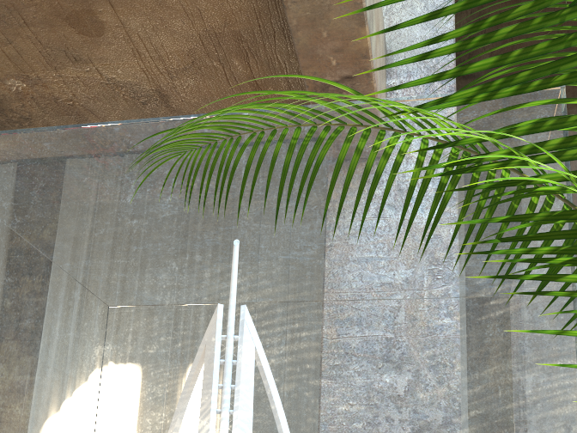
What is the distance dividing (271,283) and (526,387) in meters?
25.0

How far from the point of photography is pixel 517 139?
60.5 metres

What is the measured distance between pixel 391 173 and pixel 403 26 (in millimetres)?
123

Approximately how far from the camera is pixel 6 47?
4533 mm

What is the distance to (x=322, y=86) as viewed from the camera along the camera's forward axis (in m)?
3.84

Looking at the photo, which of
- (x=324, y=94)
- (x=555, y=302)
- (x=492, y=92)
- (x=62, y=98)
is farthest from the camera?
(x=555, y=302)

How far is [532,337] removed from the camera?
4884 cm

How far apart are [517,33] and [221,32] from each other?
4.07 m

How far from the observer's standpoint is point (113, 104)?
16.4ft

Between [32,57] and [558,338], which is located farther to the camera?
[558,338]

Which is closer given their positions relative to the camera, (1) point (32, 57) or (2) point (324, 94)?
(2) point (324, 94)

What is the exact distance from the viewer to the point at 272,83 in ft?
15.6

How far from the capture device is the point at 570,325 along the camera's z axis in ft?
167

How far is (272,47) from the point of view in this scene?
4452mm

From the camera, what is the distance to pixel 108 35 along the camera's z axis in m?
4.41

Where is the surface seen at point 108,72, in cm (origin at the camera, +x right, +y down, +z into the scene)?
(-107, -84, 471)

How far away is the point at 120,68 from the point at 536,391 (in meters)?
47.5

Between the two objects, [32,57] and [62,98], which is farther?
[62,98]

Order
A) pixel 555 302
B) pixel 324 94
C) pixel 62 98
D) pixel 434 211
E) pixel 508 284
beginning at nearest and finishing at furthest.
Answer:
pixel 324 94
pixel 434 211
pixel 62 98
pixel 555 302
pixel 508 284

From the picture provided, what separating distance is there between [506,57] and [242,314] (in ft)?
122

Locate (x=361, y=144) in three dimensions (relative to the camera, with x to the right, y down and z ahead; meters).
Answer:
(0.05, -0.05, 0.53)

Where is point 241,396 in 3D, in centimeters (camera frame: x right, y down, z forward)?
(-231, 881, 3641)

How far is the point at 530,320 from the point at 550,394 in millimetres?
5683
